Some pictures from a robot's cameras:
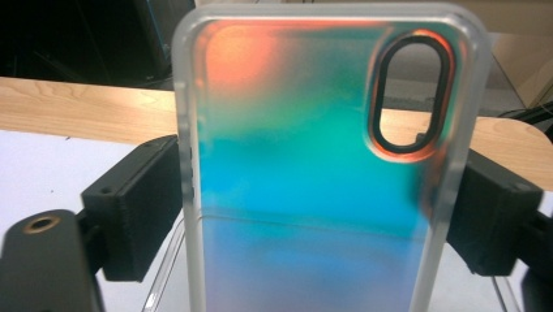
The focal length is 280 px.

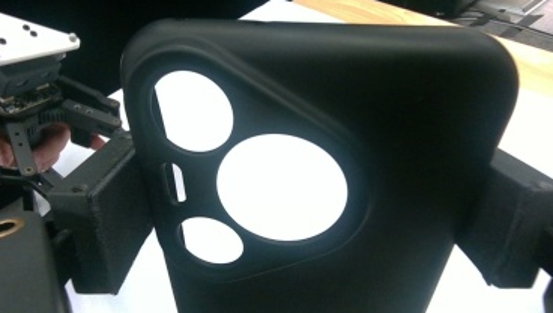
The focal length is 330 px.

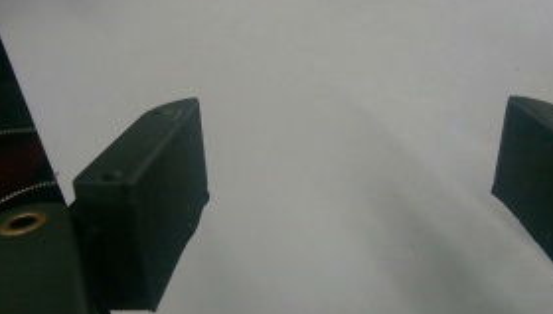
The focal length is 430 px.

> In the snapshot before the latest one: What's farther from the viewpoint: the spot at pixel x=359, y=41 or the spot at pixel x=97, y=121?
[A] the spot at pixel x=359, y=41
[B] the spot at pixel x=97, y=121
B
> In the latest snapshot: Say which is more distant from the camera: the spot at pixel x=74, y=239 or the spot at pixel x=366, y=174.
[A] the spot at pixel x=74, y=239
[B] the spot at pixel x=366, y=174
B
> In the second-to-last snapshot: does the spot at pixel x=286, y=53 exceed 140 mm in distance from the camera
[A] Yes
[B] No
B
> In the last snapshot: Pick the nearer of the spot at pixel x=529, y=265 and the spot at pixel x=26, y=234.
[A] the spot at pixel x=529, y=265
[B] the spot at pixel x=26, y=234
B
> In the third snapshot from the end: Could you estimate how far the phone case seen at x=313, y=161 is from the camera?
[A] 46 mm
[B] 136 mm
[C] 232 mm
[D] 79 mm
D
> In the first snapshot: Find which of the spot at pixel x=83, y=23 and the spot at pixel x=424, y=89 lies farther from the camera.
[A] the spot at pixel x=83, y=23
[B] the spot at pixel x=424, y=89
B
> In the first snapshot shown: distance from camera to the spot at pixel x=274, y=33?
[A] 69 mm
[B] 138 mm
A
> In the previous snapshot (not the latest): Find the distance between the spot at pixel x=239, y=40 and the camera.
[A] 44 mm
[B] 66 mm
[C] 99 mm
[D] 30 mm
B
